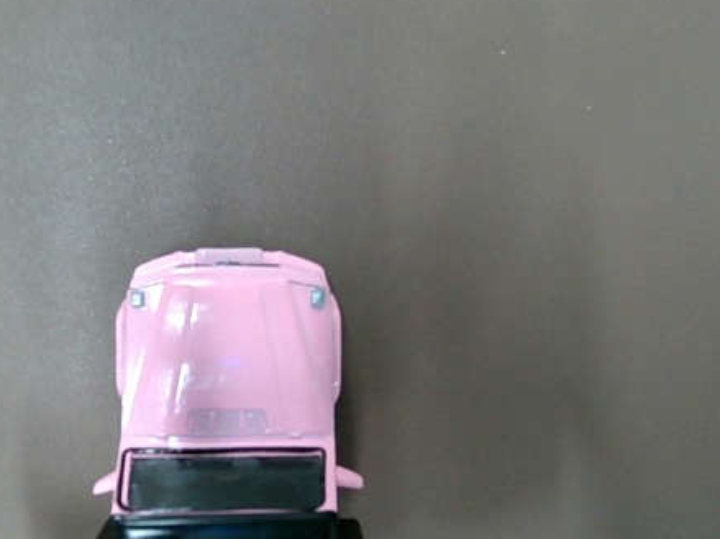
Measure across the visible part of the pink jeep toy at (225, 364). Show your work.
Actual span ≈ 5.6 cm
Endpoints: (223, 250), (228, 510)
Span in the image = sqrt((228 - 223)^2 + (510 - 250)^2) = 260 px
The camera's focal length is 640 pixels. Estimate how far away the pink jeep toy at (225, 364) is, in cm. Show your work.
Distance = focal length * actual span / span in the image = 640 * 5.6 / 260 = 13.8 cm
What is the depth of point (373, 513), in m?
0.169
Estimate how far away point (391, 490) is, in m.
0.169
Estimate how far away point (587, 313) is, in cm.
16.8
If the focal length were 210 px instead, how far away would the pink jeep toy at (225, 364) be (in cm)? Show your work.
Distance = focal length * actual span / span in the image = 210 * 5.6 / 260 = 4.5 cm
